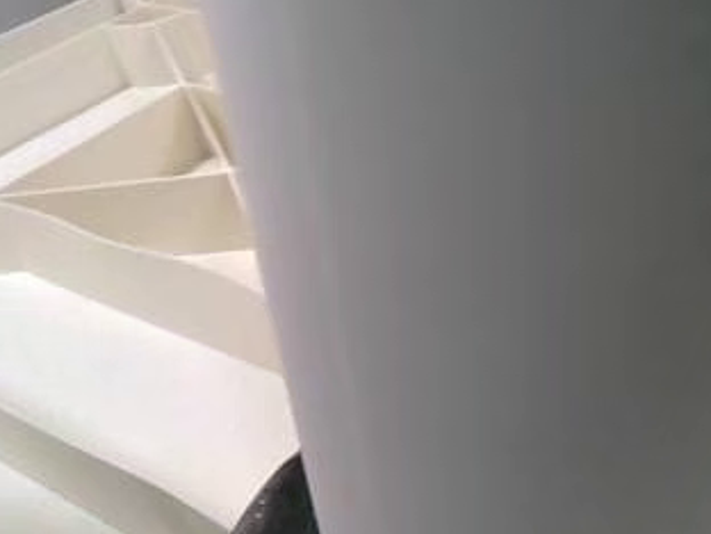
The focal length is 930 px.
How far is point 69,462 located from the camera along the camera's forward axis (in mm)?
271

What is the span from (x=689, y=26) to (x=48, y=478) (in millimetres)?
267

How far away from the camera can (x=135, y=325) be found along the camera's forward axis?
0.340m

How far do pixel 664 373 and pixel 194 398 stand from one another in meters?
0.261

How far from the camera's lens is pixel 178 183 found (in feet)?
1.318

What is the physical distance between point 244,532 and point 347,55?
0.125 ft

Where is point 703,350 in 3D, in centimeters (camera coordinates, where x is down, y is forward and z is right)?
(0.4, 4.7, 1.9)

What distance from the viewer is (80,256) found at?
14.15 inches

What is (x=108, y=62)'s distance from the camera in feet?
1.739

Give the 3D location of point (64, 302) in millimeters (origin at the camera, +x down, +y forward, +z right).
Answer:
(14, 357, -104)

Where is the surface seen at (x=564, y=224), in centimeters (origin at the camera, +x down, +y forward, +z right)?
(-0.2, 4.6, 1.0)

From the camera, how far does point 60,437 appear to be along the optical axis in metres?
0.287

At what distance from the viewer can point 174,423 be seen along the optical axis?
0.287 m

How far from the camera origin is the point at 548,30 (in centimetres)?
4.2

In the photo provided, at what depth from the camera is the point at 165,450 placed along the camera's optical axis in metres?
0.275
